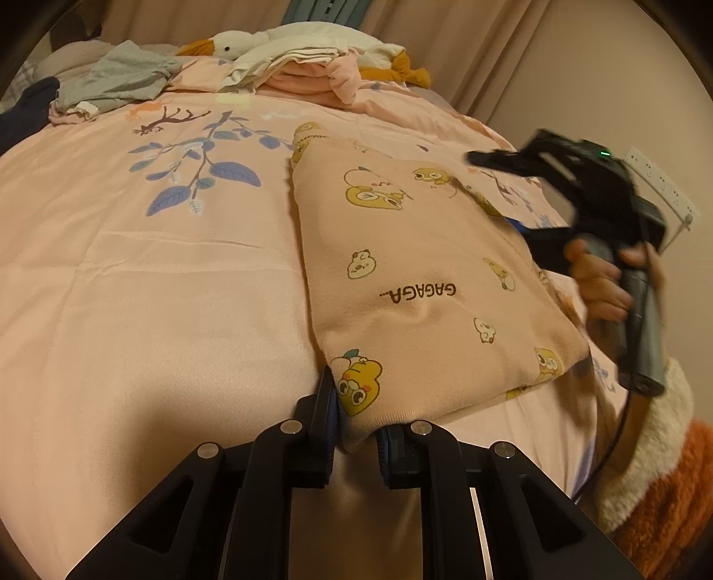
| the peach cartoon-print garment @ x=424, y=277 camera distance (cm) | 11.8 |
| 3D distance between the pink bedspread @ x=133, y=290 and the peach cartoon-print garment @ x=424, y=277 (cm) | 13.9 |
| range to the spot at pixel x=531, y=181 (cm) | 65.5 |
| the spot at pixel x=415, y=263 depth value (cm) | 12.2 |
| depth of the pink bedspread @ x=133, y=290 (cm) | 10.0 |
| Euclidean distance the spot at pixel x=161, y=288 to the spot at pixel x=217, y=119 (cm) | 29.0 |
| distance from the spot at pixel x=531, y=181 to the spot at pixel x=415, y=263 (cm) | 82.3 |
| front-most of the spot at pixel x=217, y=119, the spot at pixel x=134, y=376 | spot at pixel x=134, y=376 |
